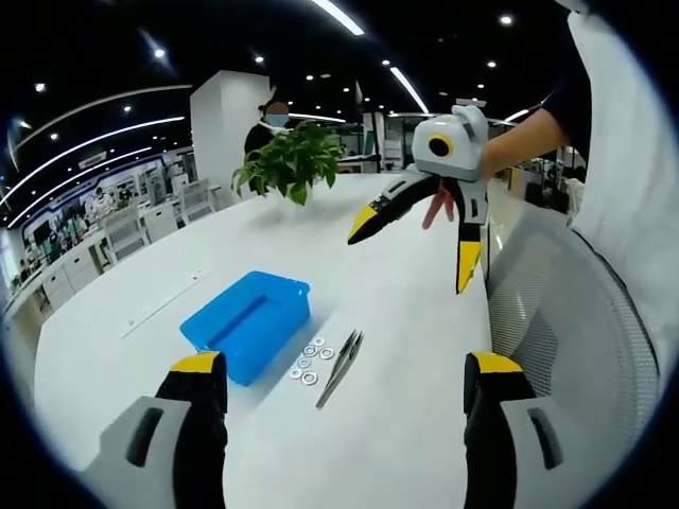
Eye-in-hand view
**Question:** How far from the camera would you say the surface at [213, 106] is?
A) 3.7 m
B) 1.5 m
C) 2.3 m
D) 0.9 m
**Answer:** C) 2.3 m

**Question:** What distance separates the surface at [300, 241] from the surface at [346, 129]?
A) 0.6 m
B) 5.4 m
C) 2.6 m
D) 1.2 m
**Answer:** B) 5.4 m

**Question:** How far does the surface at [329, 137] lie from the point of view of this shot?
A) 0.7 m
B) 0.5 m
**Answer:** A) 0.7 m

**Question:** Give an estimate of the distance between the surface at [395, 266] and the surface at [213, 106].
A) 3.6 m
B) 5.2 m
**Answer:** A) 3.6 m

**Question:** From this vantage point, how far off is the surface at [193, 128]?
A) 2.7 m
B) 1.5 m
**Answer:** A) 2.7 m

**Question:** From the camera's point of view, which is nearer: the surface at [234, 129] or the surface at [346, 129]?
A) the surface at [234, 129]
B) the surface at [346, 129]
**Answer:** A) the surface at [234, 129]

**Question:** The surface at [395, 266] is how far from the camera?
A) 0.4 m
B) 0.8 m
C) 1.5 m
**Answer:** A) 0.4 m

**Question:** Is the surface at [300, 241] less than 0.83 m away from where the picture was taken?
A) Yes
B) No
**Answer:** A) Yes

